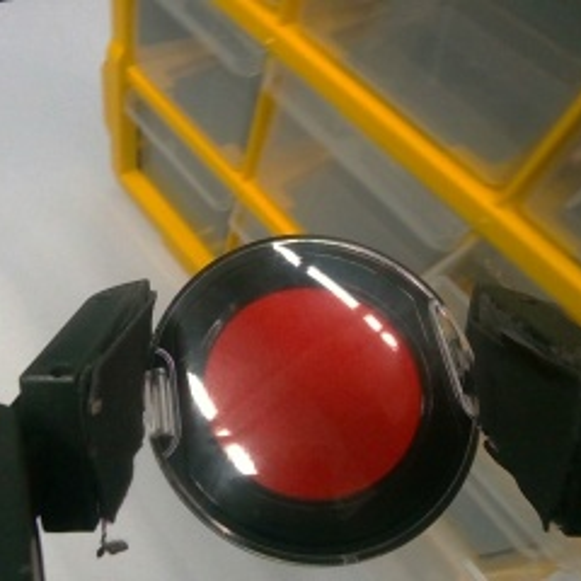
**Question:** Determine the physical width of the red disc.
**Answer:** 1.3 inches

